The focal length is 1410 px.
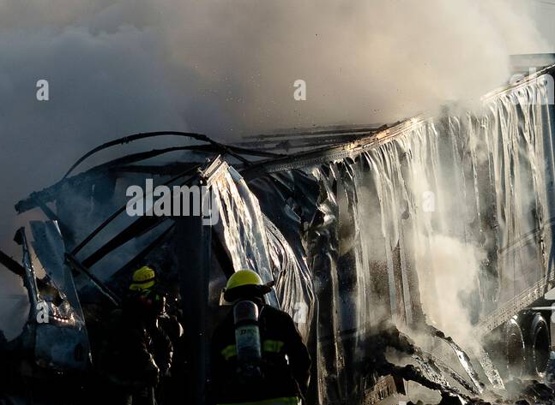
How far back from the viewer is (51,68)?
18.0 meters

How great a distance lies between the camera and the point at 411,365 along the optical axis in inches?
629

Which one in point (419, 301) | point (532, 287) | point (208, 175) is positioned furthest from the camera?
point (532, 287)

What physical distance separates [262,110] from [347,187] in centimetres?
468

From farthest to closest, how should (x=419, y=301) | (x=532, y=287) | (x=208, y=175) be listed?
(x=532, y=287) → (x=419, y=301) → (x=208, y=175)

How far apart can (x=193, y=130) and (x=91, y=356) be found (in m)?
6.27

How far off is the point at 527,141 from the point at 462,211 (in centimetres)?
267

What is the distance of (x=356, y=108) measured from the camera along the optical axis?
19981mm

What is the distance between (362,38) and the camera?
818 inches

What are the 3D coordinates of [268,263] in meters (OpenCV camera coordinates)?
(-0.09, 0.60, 14.00)

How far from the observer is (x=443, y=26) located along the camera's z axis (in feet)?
68.6

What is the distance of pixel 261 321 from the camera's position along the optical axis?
9312 millimetres

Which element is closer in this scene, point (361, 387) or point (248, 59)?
point (361, 387)

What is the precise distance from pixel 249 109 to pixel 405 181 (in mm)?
3702

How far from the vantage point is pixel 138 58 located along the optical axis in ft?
61.9

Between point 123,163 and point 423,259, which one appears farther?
point 423,259

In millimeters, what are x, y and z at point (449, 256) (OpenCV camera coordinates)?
(2126, 674, 17695)

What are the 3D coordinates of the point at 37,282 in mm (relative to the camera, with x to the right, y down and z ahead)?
(-2201, 738, 12793)

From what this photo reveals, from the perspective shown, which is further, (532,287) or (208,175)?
(532,287)

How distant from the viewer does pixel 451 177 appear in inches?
712

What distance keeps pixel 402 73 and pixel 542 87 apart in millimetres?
2224

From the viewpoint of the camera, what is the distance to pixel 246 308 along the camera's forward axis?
923 centimetres

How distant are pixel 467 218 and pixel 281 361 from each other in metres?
9.47
